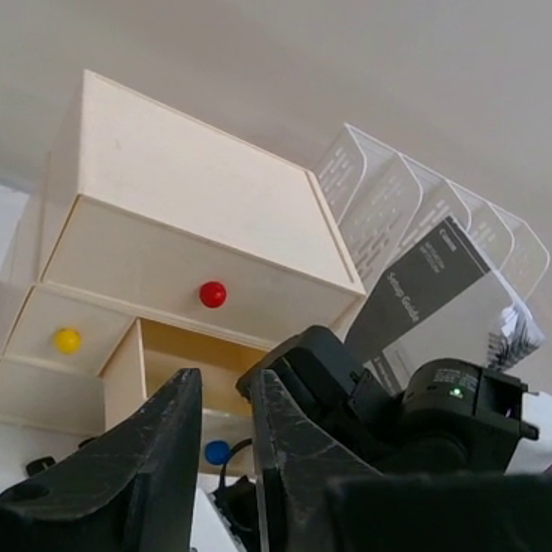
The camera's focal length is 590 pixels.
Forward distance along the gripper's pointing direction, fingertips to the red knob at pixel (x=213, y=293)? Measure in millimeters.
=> 188 millimeters along the approach axis.
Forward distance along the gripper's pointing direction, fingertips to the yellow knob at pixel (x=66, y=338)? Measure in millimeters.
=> 169 millimeters along the approach axis.
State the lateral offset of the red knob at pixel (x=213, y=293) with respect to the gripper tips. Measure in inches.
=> About 0.6 inches left.
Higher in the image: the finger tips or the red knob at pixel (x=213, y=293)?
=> In the image, the red knob at pixel (x=213, y=293) appears higher than the finger tips.
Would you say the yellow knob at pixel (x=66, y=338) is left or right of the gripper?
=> I'd say left.
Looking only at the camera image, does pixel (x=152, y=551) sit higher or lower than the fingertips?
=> In the camera image, pixel (x=152, y=551) appears lower than the fingertips.
